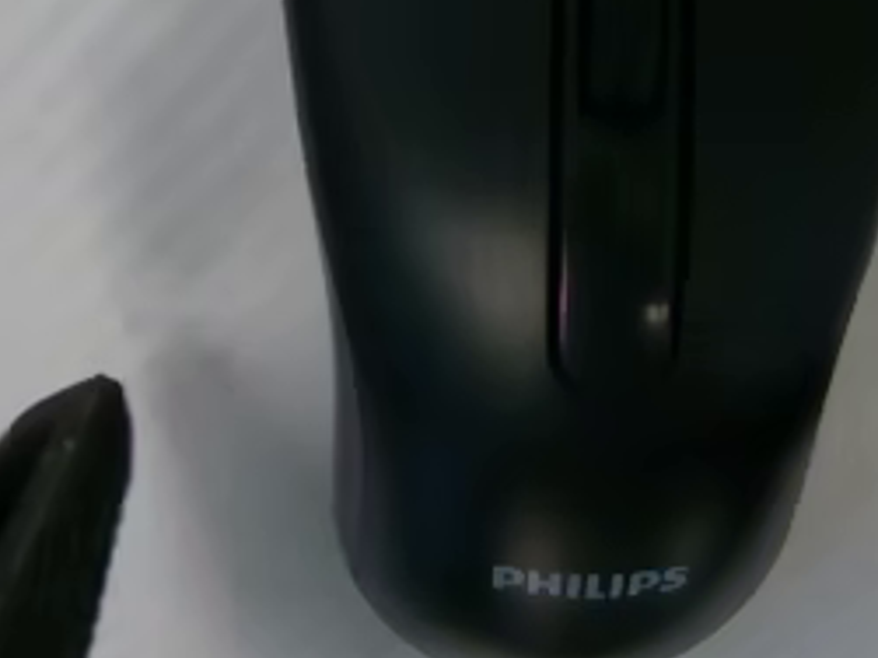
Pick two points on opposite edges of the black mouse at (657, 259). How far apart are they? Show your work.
Physical size ≈ 5.2 cm
Endpoints: (327, 259), (865, 259)
Size in the image = 865 − 327 = 538 px
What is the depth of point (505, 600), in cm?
11.7
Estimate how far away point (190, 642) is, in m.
0.16
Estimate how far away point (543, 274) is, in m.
0.10
